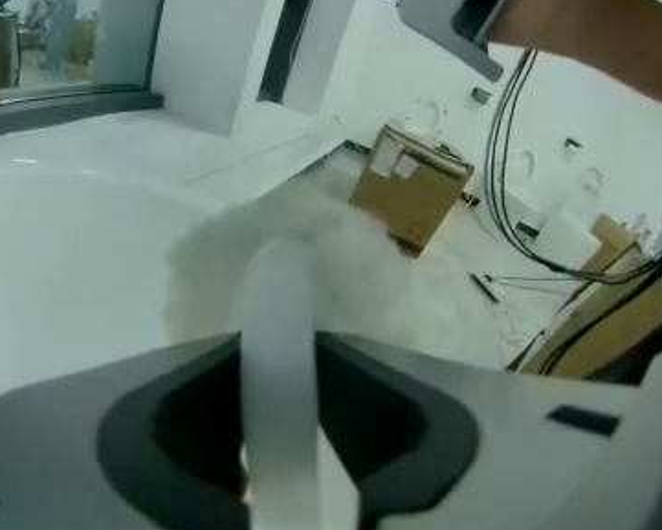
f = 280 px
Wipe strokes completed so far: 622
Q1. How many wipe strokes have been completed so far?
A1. 622 wipe strokes

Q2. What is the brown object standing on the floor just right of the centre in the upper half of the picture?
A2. A cardboard box

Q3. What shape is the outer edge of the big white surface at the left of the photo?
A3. Curved, like a rounded rim

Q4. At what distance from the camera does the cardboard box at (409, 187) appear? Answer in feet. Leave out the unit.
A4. 4.4

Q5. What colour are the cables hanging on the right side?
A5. The cables are black.

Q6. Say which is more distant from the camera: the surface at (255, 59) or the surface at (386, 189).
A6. surface at (386, 189)

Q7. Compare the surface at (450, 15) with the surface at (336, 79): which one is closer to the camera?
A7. surface at (450, 15)

